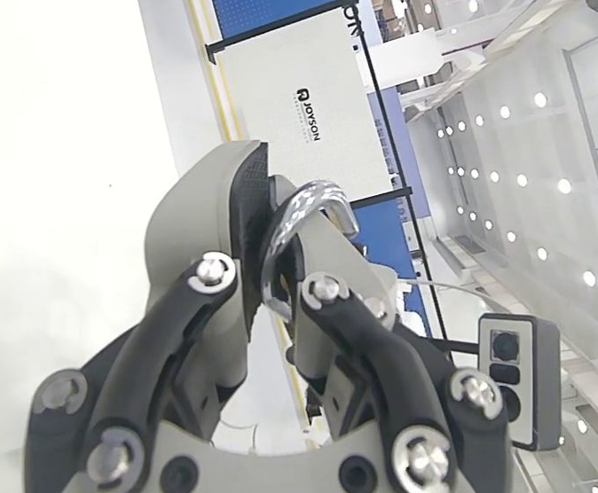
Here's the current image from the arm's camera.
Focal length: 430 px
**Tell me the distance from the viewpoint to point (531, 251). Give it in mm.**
8943

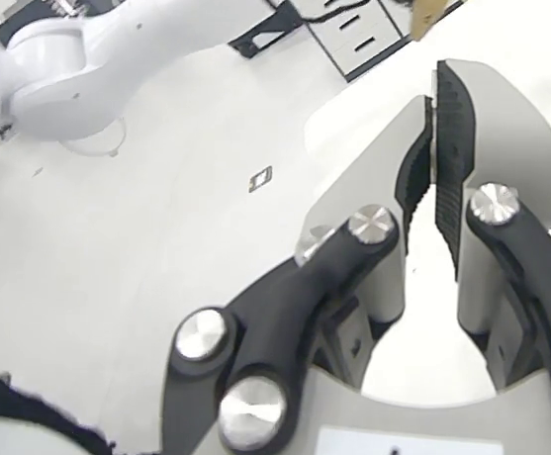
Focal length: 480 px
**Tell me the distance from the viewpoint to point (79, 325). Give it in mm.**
2733

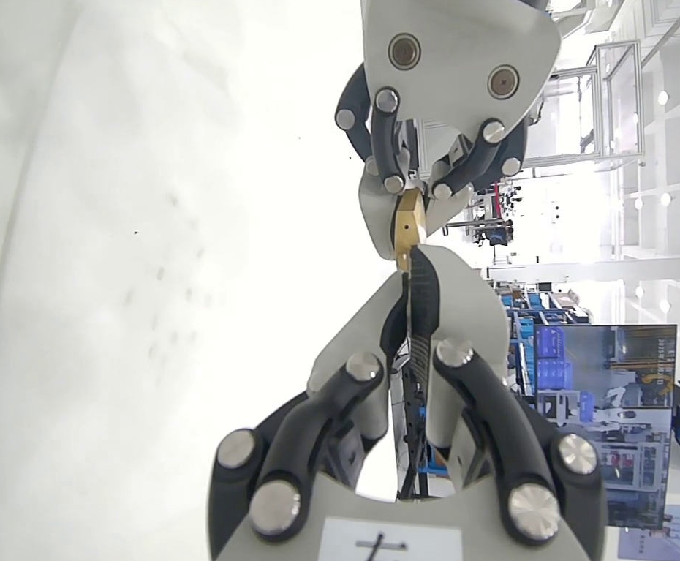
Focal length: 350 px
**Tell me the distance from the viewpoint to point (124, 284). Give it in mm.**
222

